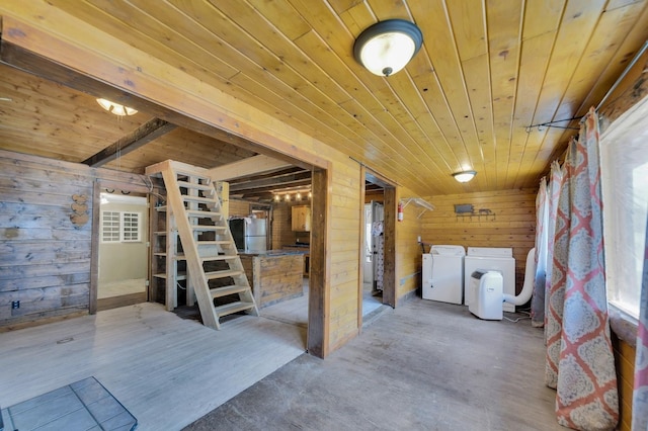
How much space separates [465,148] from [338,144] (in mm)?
1376

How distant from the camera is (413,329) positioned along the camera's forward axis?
3.55 metres

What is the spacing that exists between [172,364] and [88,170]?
10.9 feet

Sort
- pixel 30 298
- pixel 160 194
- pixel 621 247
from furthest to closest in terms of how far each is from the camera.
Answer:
pixel 160 194
pixel 30 298
pixel 621 247

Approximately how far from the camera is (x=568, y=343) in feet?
5.92

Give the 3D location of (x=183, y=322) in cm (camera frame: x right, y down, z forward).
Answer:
(-192, 147, 359)

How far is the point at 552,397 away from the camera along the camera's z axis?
82.7 inches

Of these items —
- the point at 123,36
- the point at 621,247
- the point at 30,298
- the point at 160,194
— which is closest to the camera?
the point at 123,36

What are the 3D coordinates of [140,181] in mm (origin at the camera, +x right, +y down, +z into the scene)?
(-3079, -568, 4383)

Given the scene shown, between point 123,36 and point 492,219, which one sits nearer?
point 123,36

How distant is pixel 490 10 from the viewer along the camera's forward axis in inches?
41.3

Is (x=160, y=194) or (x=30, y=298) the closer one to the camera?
(x=30, y=298)

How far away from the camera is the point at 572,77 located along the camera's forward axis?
1.52m

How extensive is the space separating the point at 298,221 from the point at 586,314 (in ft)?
21.0

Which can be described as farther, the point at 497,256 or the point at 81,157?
the point at 497,256

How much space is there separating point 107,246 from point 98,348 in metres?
5.18

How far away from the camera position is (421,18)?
110 centimetres

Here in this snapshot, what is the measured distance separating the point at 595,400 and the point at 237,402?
7.86ft

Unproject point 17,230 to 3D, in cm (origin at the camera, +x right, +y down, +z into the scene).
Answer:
(-398, 19, 340)

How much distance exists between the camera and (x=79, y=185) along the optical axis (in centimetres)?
387

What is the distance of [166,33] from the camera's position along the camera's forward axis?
1193mm

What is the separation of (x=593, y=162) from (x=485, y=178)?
269 centimetres

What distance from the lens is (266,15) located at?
3.59 ft
